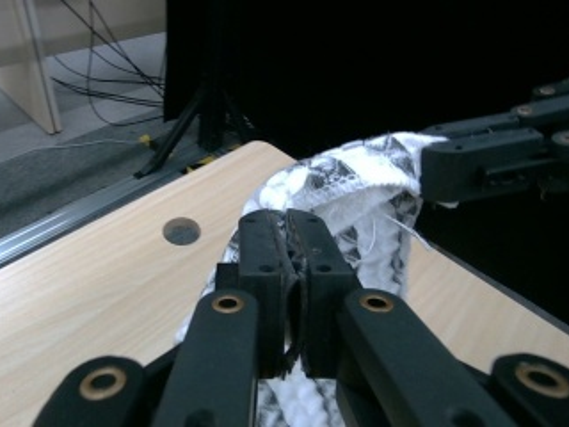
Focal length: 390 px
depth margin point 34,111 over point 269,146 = 33 in
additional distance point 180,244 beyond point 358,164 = 13 in
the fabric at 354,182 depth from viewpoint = 6 in
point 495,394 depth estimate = 2 in
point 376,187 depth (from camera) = 6 in
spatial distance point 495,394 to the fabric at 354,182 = 4 in
